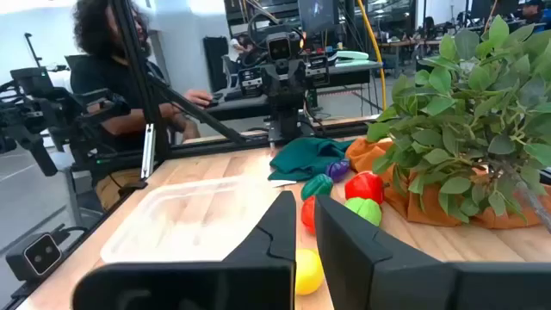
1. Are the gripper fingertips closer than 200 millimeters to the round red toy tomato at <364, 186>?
no
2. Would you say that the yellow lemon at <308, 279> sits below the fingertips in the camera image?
yes
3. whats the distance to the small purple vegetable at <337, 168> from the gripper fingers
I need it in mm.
421 millimeters
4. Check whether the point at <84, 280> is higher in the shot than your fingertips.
no
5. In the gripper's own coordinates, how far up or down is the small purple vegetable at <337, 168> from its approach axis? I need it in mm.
down by 146 millimeters
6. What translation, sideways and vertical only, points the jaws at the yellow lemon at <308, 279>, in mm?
right by 25 millimeters and down by 158 millimeters
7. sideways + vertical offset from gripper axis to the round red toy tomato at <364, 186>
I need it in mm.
right by 121 millimeters and down by 127 millimeters
